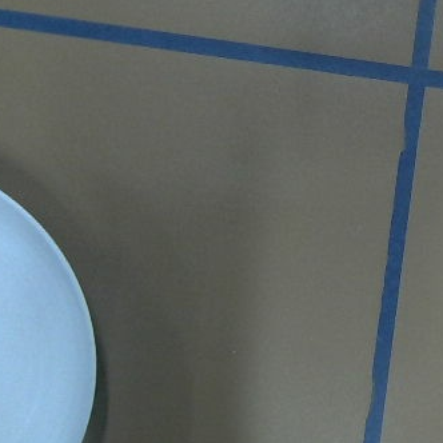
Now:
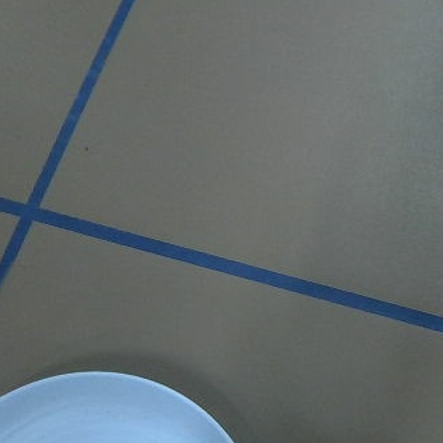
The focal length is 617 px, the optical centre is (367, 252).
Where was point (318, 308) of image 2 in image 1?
[107, 55]
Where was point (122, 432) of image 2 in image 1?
out of view
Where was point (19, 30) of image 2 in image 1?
out of view
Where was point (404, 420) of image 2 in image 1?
[226, 166]
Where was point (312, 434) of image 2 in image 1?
[126, 195]
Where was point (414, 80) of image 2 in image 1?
out of view
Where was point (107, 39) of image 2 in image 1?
out of view
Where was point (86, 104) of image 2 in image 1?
out of view
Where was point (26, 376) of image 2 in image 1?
out of view
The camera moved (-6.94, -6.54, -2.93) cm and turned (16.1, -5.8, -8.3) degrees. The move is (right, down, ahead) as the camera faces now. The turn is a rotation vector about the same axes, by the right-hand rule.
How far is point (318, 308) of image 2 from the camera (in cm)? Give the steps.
In image 1: (107, 55)
Lens distortion: small
With the camera's turn undone = (107, 55) rotated by (-16.1, 5.8, 8.3) degrees = (206, 210)
Parallax in x = 206 - 318 = -112 px
Pixels from centre = 206 - 367 = -161 px
Depth = (focal length * move right - pixels from centre * move ahead) / parallax = (617 * (-6.94) - (-161) * (-2.93)) / (-112) = (-4281.98 - 471.73) / (-112) = -4753.71 / (-112) = 42.4 cm
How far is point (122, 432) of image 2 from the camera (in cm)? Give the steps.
In image 1: out of view, so can't triangulate
Estimated depth ≈ 40.0 cm
